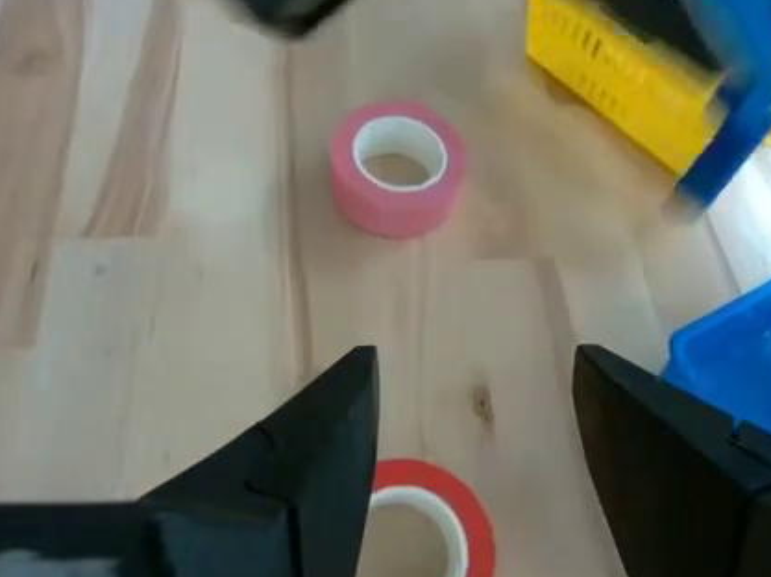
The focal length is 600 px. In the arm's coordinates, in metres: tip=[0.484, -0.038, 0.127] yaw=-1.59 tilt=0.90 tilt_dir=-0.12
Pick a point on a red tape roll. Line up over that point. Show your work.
Red tape roll: at (422, 537)
Spot straight below the gripper: (422, 497)
Error right in the image ~ 0.003 m
Error up in the image ~ -0.009 m
Image right, in the arm's axes = (cos(yaw), sin(yaw)) = (cos(-1.59), sin(-1.59)) = (-0.019, -1.000)
Image up, in the arm's axes = (-sin(yaw), cos(yaw)) = (1.000, -0.019)
Move = error right * image right + error up * image up = 0.003 * (-0.019, -1.000) + (-0.009) * (1.000, -0.019) = (-0.009, -0.003) m
Target = tip + move = (0.484, -0.038) + (-0.009, -0.003) = (0.475, -0.041) m
Distance to move = sqrt((-0.009)**2 + (-0.003)**2) = 0.009 m
Lined up to begin with (within 0.02 m)? 0.009 < 0.02, so yes
